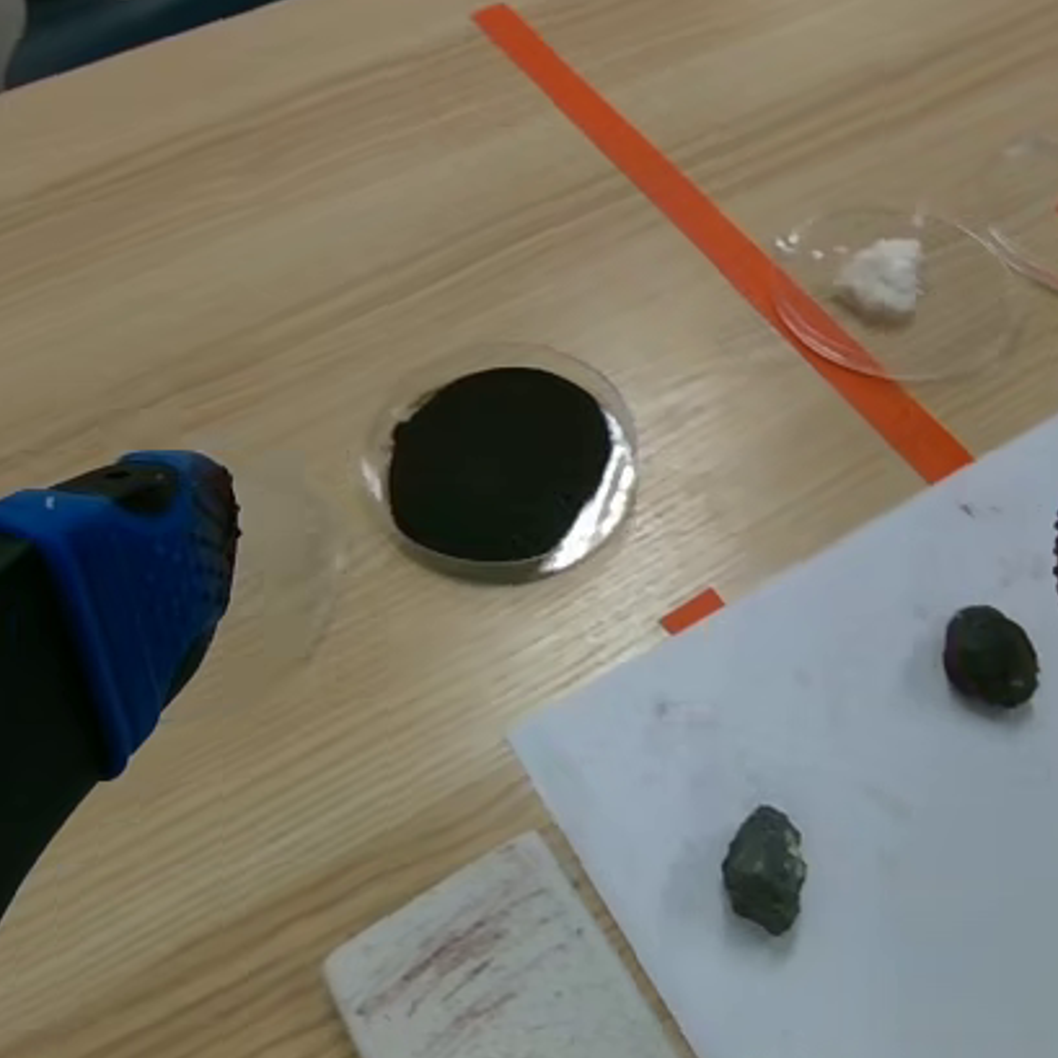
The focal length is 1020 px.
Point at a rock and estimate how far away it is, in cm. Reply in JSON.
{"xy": [764, 867], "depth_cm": 24.5}
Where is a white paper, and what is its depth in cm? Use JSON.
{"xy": [1046, 929], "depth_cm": 25.3}
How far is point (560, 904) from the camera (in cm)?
24.8
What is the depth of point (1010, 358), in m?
0.36
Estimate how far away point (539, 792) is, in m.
0.28
